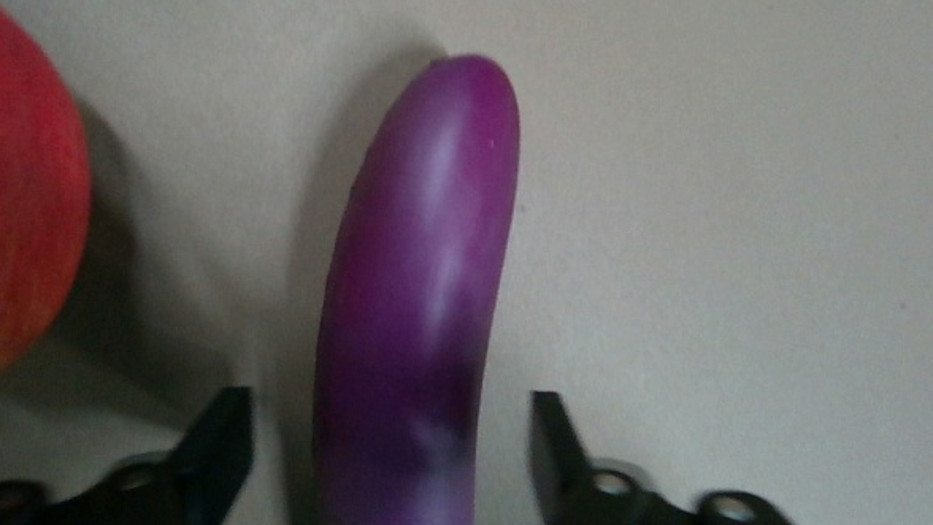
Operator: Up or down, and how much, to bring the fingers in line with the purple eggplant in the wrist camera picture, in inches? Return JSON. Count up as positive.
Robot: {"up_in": 2.0}
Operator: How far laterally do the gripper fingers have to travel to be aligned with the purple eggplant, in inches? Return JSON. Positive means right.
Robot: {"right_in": 0.3}
